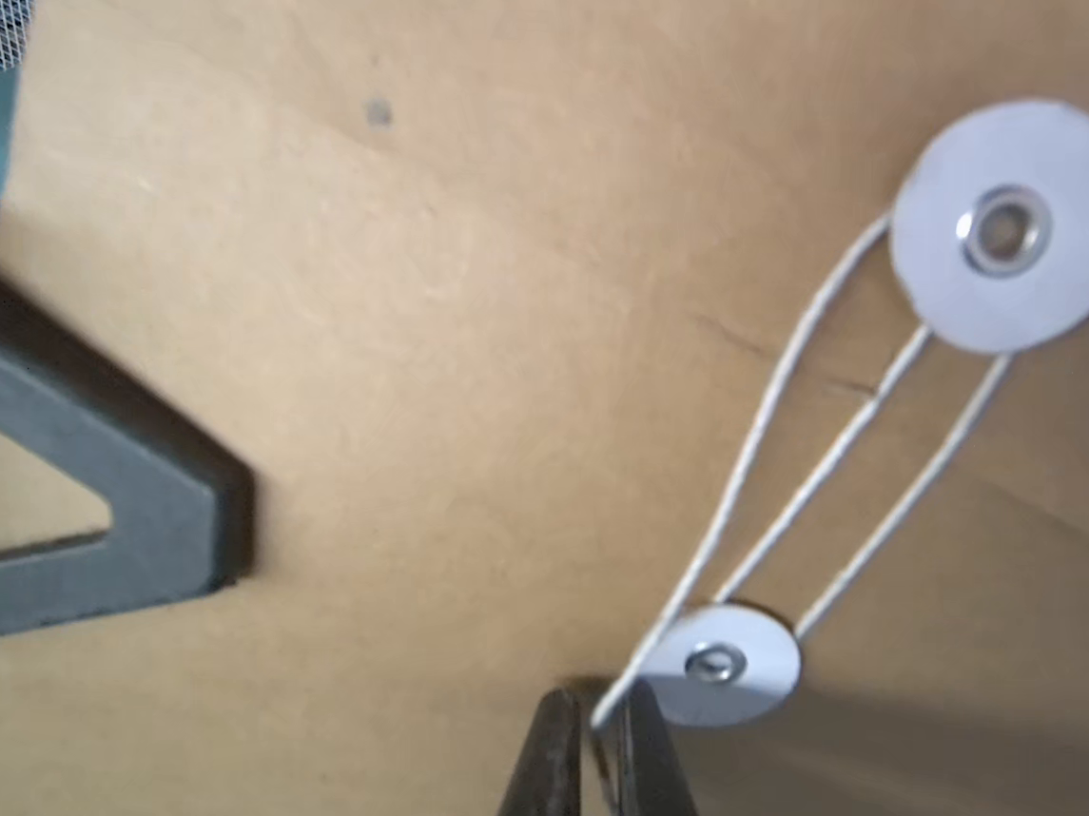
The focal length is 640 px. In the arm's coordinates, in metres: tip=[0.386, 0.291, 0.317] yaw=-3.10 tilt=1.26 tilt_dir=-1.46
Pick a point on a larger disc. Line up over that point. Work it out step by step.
Larger disc: pixel (1016, 227)
Going straight down, the gripper lands at: (599, 743)
Error right in the picture: about 0.055 m
Error up in the picture: about 0.025 m
Picture right, in the arm's axes = (cos(yaw), sin(yaw)) = (cos(-3.10), sin(-3.10)) = (-0.999, -0.042)
Picture up, in the arm's axes = (-sin(yaw), cos(yaw)) = (0.042, -0.999)
Move = error right * picture right + error up * picture up = 0.055 * (-0.999, -0.042) + 0.025 * (0.042, -0.999) = (-0.054, -0.027) m
Goal = tip + move = (0.386, 0.291) + (-0.054, -0.027) = (0.332, 0.264) m
Distance to move = sqrt((-0.054)^2 + (-0.027)^2) = 0.060 m
Already lined up (within 0.02 m)? 0.060 >= 0.02, so no
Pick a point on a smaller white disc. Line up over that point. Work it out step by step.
Smaller white disc: pixel (729, 665)
Going straight down, the gripper lands at: (599, 743)
Error right in the picture: about 0.021 m
Error up in the picture: about 0.004 m
Picture right, in the arm's axes = (cos(yaw), sin(yaw)) = (cos(-3.10), sin(-3.10)) = (-0.999, -0.042)
Picture up, in the arm's axes = (-sin(yaw), cos(yaw)) = (0.042, -0.999)
Move = error right * picture right + error up * picture up = 0.021 * (-0.999, -0.042) + 0.004 * (0.042, -0.999) = (-0.021, -0.005) m
Goal = tip + move = (0.386, 0.291) + (-0.021, -0.005) = (0.365, 0.286) m
Distance to move = sqrt((-0.021)^2 + (-0.005)^2) = 0.022 m
Already lined up (within 0.02 m)? 0.022 >= 0.02, so no
